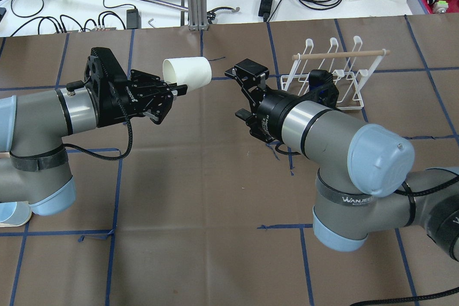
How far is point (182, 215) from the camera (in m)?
0.803
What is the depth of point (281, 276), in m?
0.732
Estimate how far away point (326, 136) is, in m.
0.372
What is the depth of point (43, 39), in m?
1.099
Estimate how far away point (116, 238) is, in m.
0.789
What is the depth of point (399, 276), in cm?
71.6
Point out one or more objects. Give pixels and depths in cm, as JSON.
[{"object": "aluminium frame post", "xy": [197, 4], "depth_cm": 97.0}, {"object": "black power adapter", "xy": [133, 18], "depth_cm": 120.8}]
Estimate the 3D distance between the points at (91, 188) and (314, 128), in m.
0.659
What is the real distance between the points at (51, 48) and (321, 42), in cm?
94.9
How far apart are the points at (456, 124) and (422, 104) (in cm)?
10.3
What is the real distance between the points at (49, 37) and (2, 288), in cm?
83.6
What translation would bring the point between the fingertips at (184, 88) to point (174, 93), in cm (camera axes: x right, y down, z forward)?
-1.6, 1.7, -3.6
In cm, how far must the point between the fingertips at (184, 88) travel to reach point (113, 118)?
16.3
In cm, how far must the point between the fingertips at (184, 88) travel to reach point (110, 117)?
16.7
